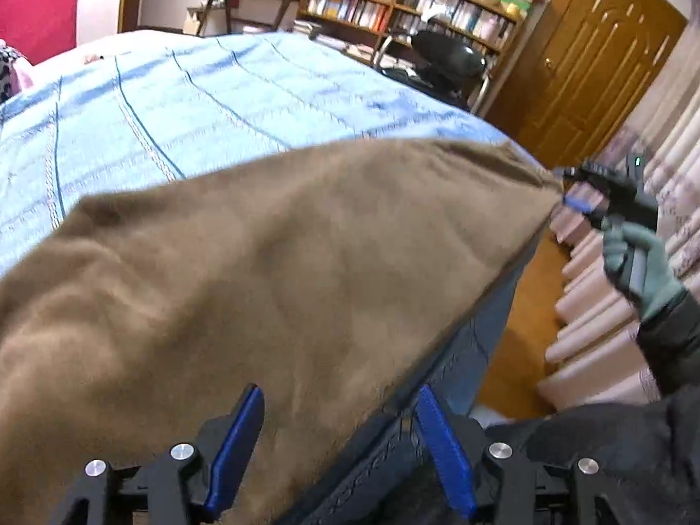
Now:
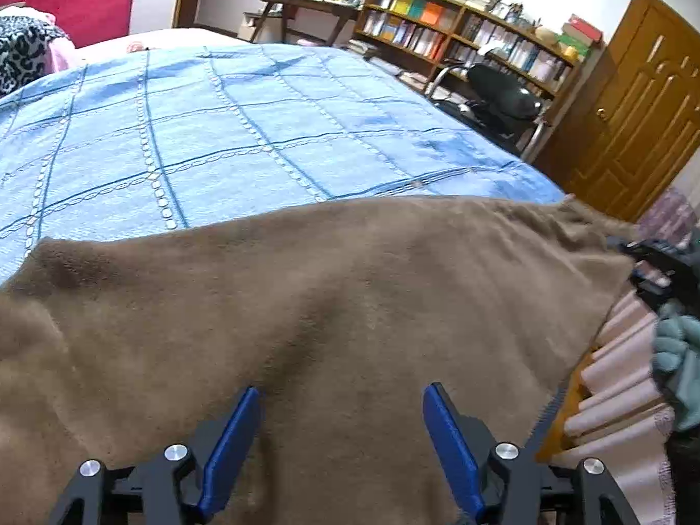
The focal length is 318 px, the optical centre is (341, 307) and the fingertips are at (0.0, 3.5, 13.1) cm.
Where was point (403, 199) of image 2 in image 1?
[355, 142]
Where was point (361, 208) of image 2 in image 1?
[322, 149]
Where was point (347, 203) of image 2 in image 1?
[311, 147]
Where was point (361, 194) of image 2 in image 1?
[321, 144]
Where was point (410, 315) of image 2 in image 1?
[368, 212]
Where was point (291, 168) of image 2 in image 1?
[262, 135]
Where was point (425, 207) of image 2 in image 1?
[373, 145]
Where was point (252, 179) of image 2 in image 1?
[233, 146]
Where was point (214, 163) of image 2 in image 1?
[199, 138]
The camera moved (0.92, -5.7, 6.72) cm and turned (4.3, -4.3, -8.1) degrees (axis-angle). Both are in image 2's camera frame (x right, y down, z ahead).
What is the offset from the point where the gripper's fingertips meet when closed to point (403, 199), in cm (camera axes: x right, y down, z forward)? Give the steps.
Same point in image 1: (355, 142)
Lens distortion: too large to triangulate
Depth by eye ≈ 23.5 cm
Right of the camera ≈ 4.9 cm
Down from the camera ≈ -8.5 cm
From the fingertips = (right, down, depth) − fingertips = (4.9, -8.5, 23.5) − (0.0, 3.5, 13.1) = (4.9, -12.0, 10.4) cm
If I closed now, would that point be between the fingertips? no
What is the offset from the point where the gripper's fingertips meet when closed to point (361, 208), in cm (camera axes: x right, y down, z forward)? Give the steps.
Same point in image 1: (322, 149)
Lens distortion: too large to triangulate
Depth by eye ≈ 21.3 cm
Right of the camera ≈ 1.4 cm
Down from the camera ≈ -6.9 cm
From the fingertips = (right, down, depth) − fingertips = (1.4, -6.9, 21.3) − (0.0, 3.5, 13.1) = (1.4, -10.4, 8.2) cm
If I closed now, would that point be between the fingertips? no
